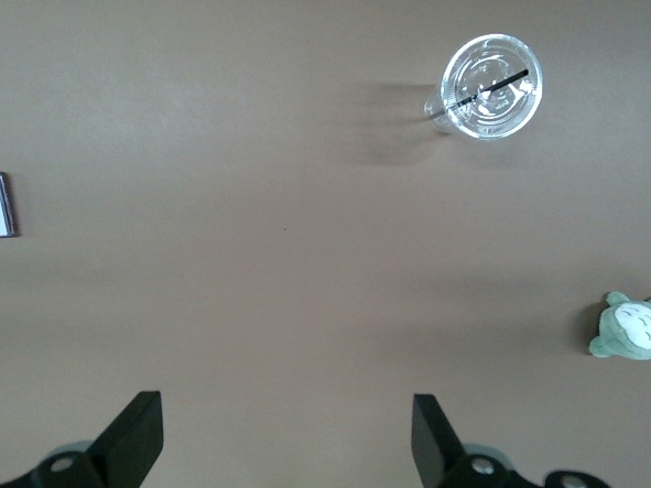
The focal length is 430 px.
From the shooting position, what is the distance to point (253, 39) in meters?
0.535

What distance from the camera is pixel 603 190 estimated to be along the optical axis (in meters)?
0.573

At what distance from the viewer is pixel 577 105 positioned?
0.555 meters

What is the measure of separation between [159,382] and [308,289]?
0.845ft

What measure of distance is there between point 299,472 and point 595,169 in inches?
23.59

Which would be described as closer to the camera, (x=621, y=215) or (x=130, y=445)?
(x=130, y=445)

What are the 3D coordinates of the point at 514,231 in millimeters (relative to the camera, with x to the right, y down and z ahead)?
(257, -16, 580)

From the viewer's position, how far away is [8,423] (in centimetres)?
61.2

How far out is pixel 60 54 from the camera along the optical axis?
533mm

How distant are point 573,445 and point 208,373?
0.551m

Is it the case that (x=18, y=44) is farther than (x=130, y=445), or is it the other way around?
(x=18, y=44)

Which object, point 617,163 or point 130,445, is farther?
point 617,163

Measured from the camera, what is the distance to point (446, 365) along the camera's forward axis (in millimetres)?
609

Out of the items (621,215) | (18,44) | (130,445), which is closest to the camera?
(130,445)

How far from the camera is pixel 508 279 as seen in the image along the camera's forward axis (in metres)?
0.590

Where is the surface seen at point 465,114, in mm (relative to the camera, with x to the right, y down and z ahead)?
(138, -129, 424)

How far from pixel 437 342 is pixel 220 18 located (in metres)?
0.516

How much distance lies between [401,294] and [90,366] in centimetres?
45.4

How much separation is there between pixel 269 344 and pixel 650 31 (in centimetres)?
63.9

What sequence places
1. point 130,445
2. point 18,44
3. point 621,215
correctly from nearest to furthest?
point 130,445, point 18,44, point 621,215

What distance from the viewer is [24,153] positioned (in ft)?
1.810

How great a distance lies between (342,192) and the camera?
0.567 m

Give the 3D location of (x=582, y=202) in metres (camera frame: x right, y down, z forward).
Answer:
(0.346, -0.056, 0.575)
